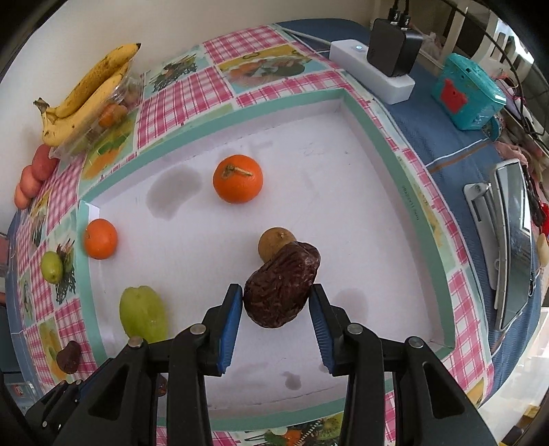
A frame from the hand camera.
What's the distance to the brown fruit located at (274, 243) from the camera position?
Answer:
The brown fruit located at (274, 243) appears at a camera distance of 13.0 cm.
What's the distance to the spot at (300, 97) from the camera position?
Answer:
The spot at (300, 97) appears at a camera distance of 15.0 cm.
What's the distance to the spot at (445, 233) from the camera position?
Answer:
The spot at (445, 233) appears at a camera distance of 14.0 cm.
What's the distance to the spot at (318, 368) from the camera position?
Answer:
The spot at (318, 368) appears at a camera distance of 12.8 cm.
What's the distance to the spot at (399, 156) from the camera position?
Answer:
The spot at (399, 156) appears at a camera distance of 16.1 cm.
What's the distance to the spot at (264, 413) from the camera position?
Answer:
The spot at (264, 413) appears at a camera distance of 12.3 cm.
